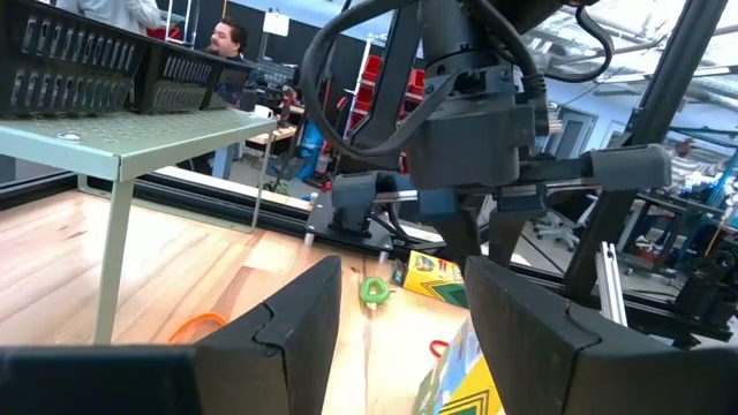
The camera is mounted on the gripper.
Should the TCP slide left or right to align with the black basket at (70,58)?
Left.
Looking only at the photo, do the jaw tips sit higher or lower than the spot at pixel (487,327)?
Higher.
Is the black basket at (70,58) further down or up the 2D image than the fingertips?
Up.
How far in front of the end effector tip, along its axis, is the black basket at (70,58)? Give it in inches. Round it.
4 inches.
